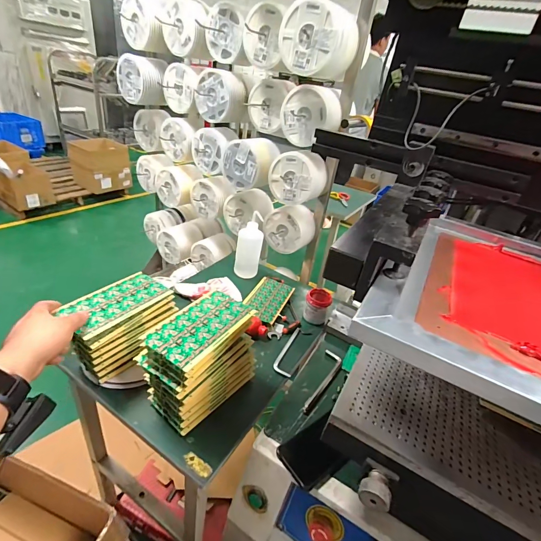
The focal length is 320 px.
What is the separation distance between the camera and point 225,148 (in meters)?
1.24

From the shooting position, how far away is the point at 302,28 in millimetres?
863

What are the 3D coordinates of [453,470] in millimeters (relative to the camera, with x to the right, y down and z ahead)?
(207, 227, 359)

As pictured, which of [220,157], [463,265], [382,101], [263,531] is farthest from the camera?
[220,157]

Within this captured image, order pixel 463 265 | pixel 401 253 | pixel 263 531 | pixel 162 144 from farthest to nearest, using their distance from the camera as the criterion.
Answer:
pixel 162 144 > pixel 263 531 > pixel 463 265 > pixel 401 253

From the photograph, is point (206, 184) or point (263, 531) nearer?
point (263, 531)

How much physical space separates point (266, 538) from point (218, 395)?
0.846ft

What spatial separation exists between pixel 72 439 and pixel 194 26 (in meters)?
1.54

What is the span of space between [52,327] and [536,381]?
0.54 metres

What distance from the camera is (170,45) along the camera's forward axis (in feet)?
4.08

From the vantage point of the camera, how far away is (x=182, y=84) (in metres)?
1.28

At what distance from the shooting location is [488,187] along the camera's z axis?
0.58 m

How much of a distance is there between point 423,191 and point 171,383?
0.42m

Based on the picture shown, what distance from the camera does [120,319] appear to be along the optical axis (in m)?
0.54

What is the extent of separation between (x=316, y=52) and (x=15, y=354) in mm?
959

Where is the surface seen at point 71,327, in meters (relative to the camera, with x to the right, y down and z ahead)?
(-0.295, 0.084, 0.466)

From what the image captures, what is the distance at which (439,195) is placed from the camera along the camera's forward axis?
35.3cm

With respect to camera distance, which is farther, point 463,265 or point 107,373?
point 107,373

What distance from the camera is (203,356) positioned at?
46.7cm

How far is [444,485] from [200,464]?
0.34 m

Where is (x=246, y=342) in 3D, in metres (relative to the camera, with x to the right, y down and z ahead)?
(-0.046, 0.138, 0.608)

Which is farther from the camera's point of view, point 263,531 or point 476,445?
point 263,531

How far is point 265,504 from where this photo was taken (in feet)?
1.75
